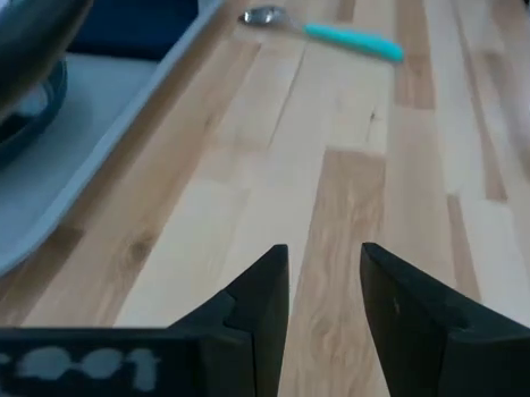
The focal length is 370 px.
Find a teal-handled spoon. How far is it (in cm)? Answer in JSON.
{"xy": [261, 16], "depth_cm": 41.8}
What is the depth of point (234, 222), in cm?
23.2
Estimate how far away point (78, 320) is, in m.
0.18
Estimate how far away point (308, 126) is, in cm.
29.9
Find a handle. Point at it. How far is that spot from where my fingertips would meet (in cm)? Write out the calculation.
Where the fingertips would meet: at (329, 262), depth ≈ 11.0 cm
Handle: at (362, 41), depth ≈ 38.0 cm
Ahead = object depth − fingertip depth = 38.0 − 11.0 = 27.0 cm
Right of the fingertips ≈ 6.0 cm
Down from the fingertips ≈ -18.1 cm
Straight-line distance = √(ahead² + right² + down²) = √(27.0² + 6.0² + (-18.1)²) = 33.1 cm
